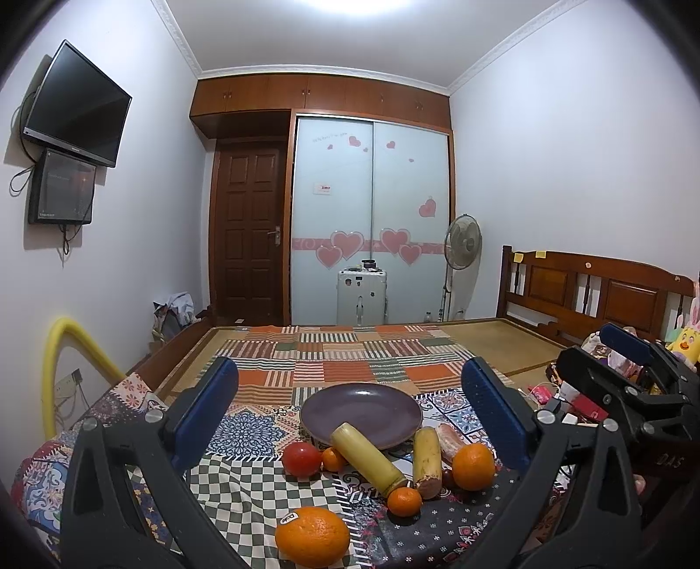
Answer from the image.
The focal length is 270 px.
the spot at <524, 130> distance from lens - 1.34 m
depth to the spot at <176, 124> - 1.64 m
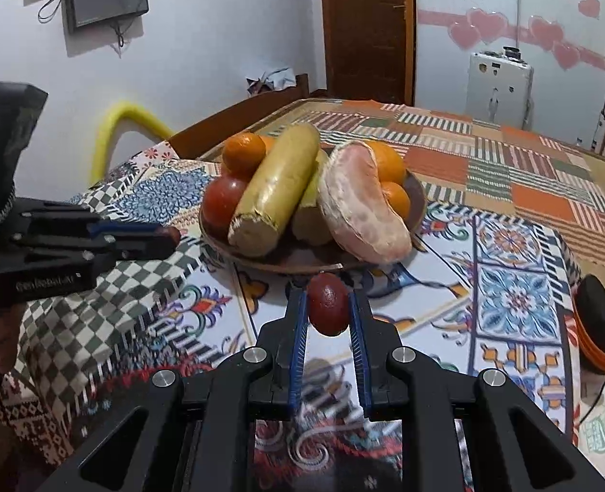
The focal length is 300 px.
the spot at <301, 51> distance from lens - 2.22 m
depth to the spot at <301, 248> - 0.22 m
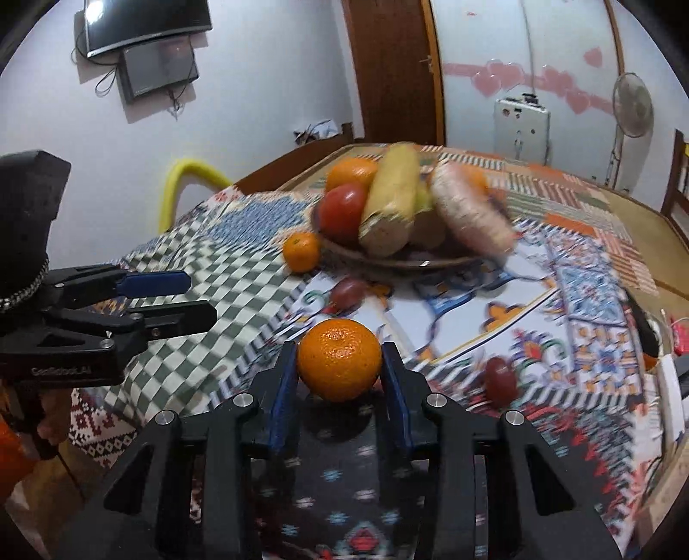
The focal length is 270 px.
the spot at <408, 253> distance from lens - 0.20 m
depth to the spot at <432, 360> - 0.14 m
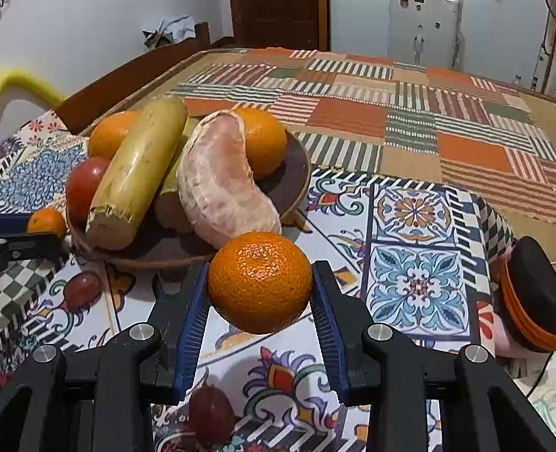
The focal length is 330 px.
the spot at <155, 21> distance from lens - 1.69 m
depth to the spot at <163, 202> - 0.20 m
